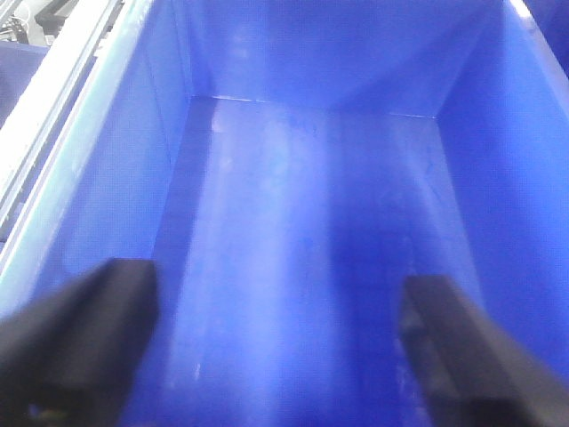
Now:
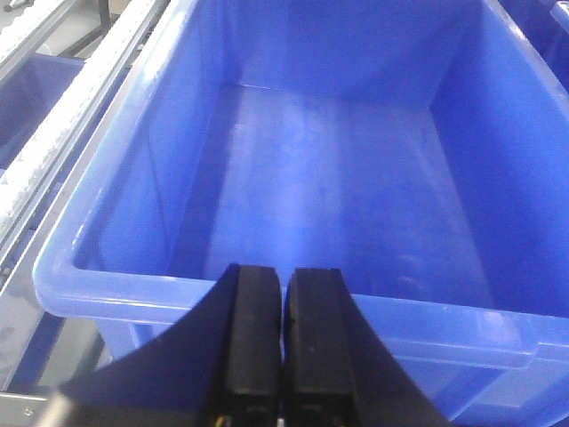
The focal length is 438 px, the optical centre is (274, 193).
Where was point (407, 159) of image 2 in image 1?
[409, 192]
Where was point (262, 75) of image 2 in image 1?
[239, 86]
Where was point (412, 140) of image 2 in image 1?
[415, 164]
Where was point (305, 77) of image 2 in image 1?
[289, 88]
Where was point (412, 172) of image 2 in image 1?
[415, 210]
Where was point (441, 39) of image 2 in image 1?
[452, 43]
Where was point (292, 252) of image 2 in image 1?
[270, 335]
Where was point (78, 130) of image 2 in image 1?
[24, 167]
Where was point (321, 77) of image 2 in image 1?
[308, 88]
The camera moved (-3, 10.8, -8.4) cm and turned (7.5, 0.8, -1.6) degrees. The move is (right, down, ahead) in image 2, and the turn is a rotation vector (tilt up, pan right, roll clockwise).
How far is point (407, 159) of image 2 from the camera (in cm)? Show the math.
Same point in image 1: (409, 192)
Lens distortion: small
Without the rotation = (409, 192) rotated by (-7.5, -0.8, 1.6) degrees = (403, 253)
Shift in y = 253 - 159 = 94 px
Pixels from centre = 253 - 193 = 60 px
Depth = (focal length * move down - pixels from centre * move ahead) / shift = (438 * 10.8 - 60 * (-8.4)) / 94 = (4730.4 - (-504)) / 94 = 5234.4 / 94 = 55.7 cm
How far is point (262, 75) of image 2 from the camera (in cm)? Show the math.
Same point in image 1: (239, 86)
Lens distortion: small
Without the rotation = (239, 86) rotated by (-7.5, -0.8, 1.6) degrees = (236, 144)
Shift in y = 144 - 75 = 69 px
Pixels from centre = 144 - 193 = -49 px
Depth = (focal length * move down - pixels from centre * move ahead) / shift = (438 * 10.8 - (-49) * (-8.4)) / 69 = (4730.4 - 411.6) / 69 = 4318.8 / 69 = 62.6 cm
